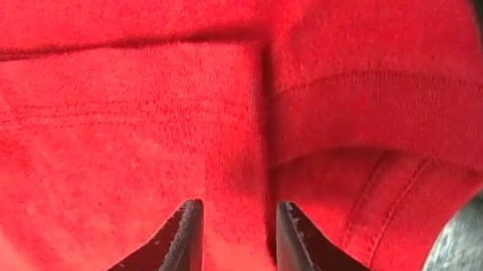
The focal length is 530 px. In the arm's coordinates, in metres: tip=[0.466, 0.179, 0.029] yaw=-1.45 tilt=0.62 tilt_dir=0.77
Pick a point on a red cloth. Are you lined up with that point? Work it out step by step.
Red cloth: at (73, 12)
Where the gripper would land if lowered vertically: (252, 195)
Gap right in the picture ≈ -0.061 m
Gap up in the picture ≈ 0.051 m
Picture right, in the arm's axes = (cos(yaw), sin(yaw)) = (cos(-1.45), sin(-1.45)) = (0.121, -0.993)
Picture up, in the arm's axes = (-sin(yaw), cos(yaw)) = (0.993, 0.121)
Move = gap right * picture right + gap up * picture up = -0.061 * (0.121, -0.993) + 0.051 * (0.993, 0.121) = (0.043, 0.067) m
New position = tip + move = (0.466, 0.179) + (0.043, 0.067) = (0.509, 0.246) m
Distance to move = sqrt(0.043^2 + 0.067^2) = 0.080 m
Lined up (within 0.02 m)? 0.080 >= 0.02, so no
